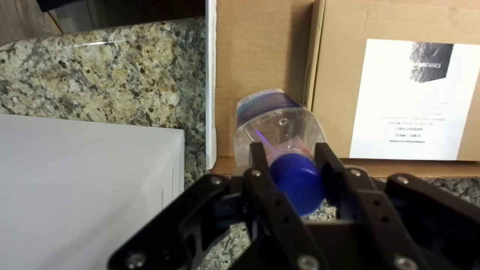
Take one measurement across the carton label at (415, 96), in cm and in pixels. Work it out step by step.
True size ≈ 12.7 cm
Opposite edges: (412, 159), (418, 42)
Apparent size = sqrt((418 - 412)^2 + (159 - 42)^2) = 117 px
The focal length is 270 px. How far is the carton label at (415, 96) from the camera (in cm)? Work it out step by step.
Distance from the camera = focal length * true size / apparent size = 270 * 12.7 / 117 = 29.3 cm
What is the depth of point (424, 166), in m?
0.32
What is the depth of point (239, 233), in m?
0.36
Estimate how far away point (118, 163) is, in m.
0.20
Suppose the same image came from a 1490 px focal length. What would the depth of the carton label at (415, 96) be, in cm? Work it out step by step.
Distance from the camera = focal length * true size / apparent size = 1490 * 12.7 / 117 = 161.7 cm
